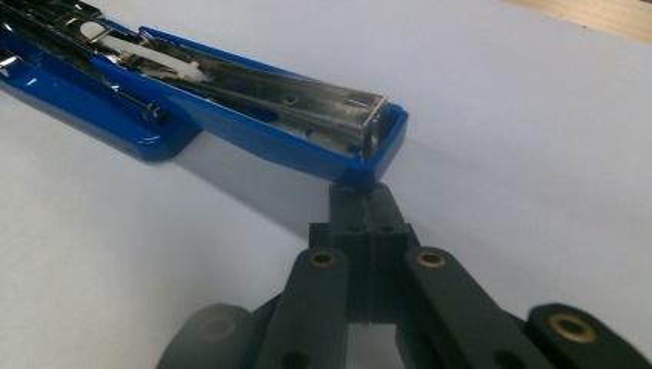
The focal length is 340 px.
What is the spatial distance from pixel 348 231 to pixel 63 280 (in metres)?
0.098

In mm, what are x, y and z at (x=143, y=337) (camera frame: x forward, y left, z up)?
(99, 54, -46)

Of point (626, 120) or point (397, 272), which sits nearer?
point (397, 272)

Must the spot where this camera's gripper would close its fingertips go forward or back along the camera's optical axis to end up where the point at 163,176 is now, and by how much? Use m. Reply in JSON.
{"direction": "forward", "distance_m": 0.018}

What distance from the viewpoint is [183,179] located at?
0.130m

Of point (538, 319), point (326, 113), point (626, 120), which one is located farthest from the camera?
point (626, 120)

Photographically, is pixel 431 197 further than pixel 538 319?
Yes

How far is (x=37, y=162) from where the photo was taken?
134mm

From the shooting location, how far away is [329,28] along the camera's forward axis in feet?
0.608

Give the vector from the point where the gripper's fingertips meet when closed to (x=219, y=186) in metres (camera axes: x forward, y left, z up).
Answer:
(0.015, 0.049, 0.005)

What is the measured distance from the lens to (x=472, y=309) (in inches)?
2.13

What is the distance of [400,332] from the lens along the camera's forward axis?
76mm

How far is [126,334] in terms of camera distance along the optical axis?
99 mm

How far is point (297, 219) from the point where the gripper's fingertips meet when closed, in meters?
0.021

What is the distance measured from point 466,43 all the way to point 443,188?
3.80 inches

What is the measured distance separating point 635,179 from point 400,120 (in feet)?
0.353

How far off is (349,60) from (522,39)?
0.096m

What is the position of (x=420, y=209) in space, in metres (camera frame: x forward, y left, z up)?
(0.122, -0.035, -0.010)

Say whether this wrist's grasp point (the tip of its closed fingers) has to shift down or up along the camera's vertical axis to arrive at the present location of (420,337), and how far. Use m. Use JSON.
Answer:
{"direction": "down", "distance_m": 0.023}

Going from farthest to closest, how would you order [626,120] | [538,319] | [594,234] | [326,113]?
[626,120] > [594,234] > [326,113] > [538,319]

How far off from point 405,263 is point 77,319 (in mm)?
101

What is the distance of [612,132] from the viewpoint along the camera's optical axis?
143mm

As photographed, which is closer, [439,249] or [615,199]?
[439,249]

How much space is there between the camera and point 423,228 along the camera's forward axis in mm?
118

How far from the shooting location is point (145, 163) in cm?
13.4

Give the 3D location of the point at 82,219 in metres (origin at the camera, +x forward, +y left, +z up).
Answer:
(0.120, 0.088, -0.013)

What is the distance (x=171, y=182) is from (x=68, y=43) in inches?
2.77
